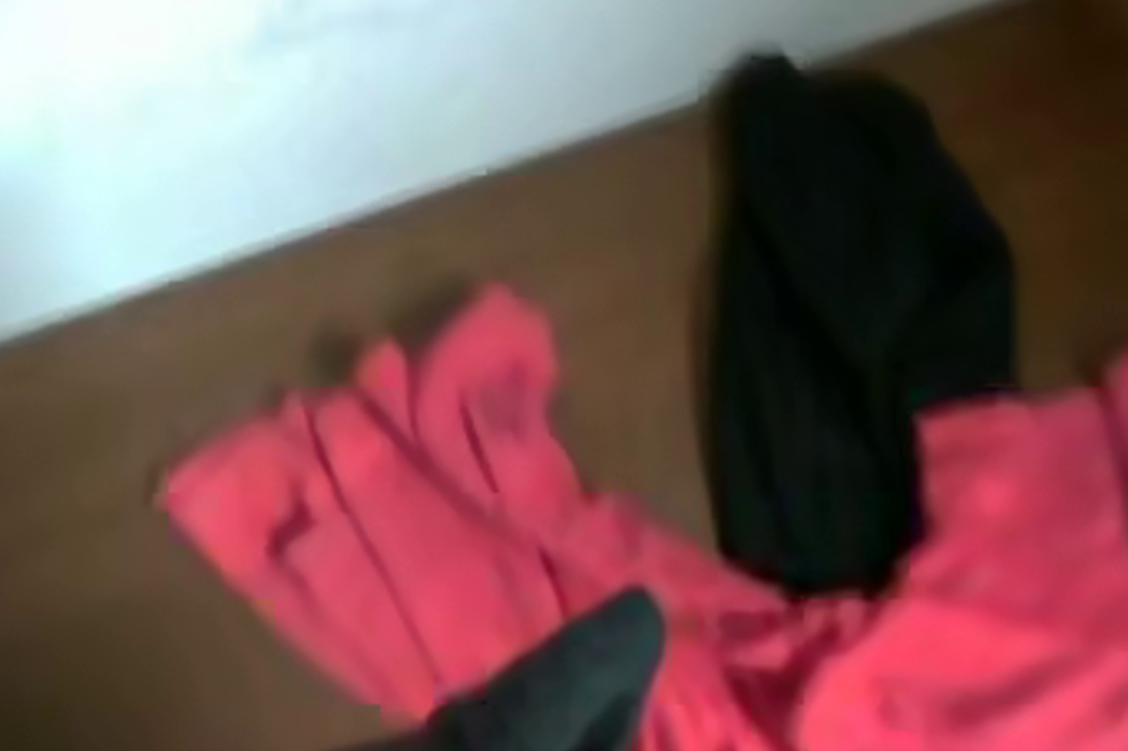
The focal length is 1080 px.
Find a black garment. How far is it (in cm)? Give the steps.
Location: (851, 322)
Endpoints: (711, 317), (1012, 332)
Size in pixels = √((1012 − 711)² + (332 − 317)²) = 301 px
Physical size ≈ 14.0 cm
Distance from the camera = focal length × physical size / size in pixels = 1080 × 14.0 / 301 = 50.2 cm
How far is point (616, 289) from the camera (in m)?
0.545
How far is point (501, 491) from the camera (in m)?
0.484
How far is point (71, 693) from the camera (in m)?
0.477
